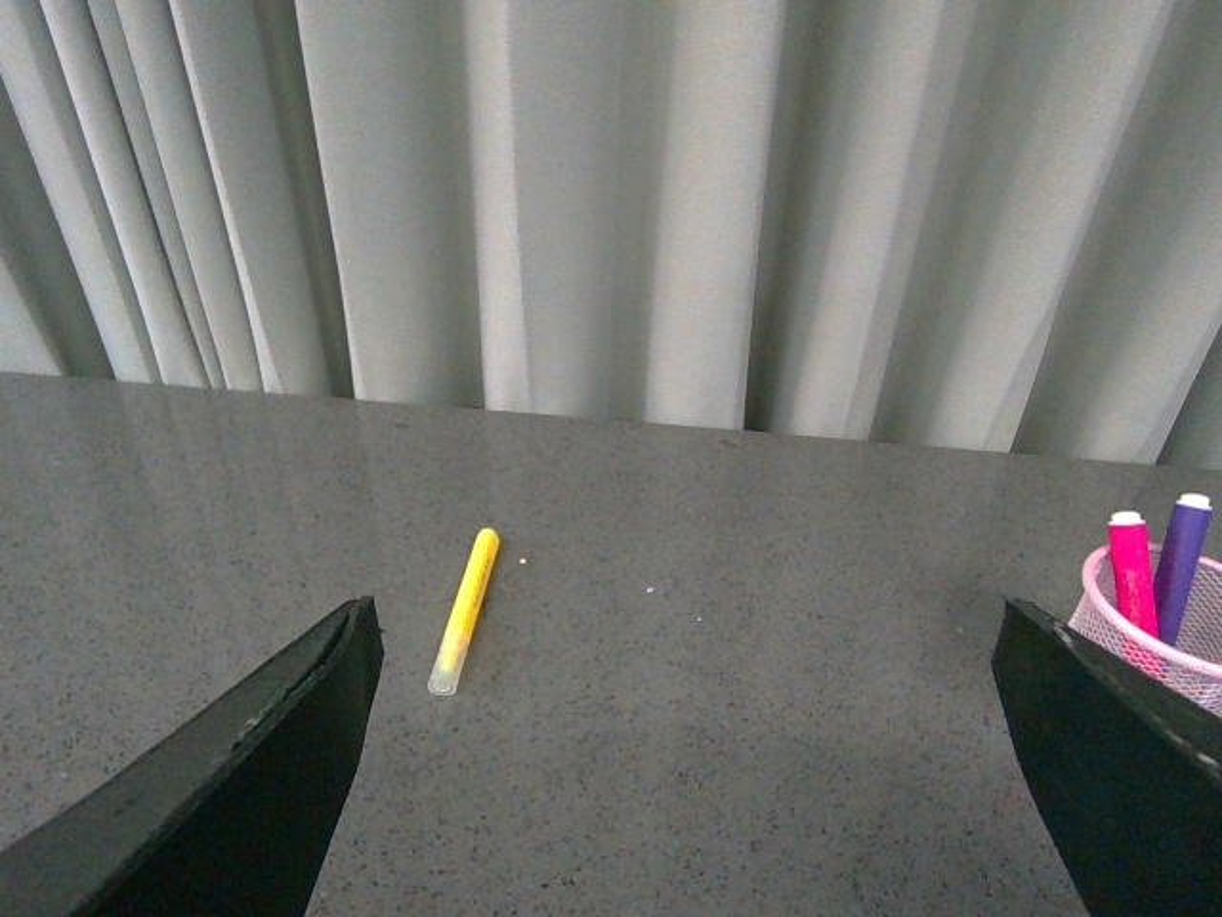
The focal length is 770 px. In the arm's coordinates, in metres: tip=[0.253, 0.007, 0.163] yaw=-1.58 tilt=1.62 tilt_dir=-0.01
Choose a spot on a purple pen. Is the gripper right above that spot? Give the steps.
Purple pen: at (1190, 514)
Spot straight below the gripper: below the picture
Offset right in the picture ≈ 0.277 m
Offset up in the picture ≈ 0.237 m
Picture right, in the arm's axes = (cos(yaw), sin(yaw)) = (cos(-1.58), sin(-1.58)) = (-0.009, -1.000)
Picture up, in the arm's axes = (-sin(yaw), cos(yaw)) = (1.000, -0.009)
Move = offset right * picture right + offset up * picture up = 0.277 * (-0.009, -1.000) + 0.237 * (1.000, -0.009) = (0.235, -0.279) m
New position = tip + move = (0.253, 0.007) + (0.235, -0.279) = (0.488, -0.272) m
Length of the move = sqrt(0.235^2 + (-0.279)^2) = 0.365 m
Lined up (within 0.02 m)? 0.365 >= 0.02, so no
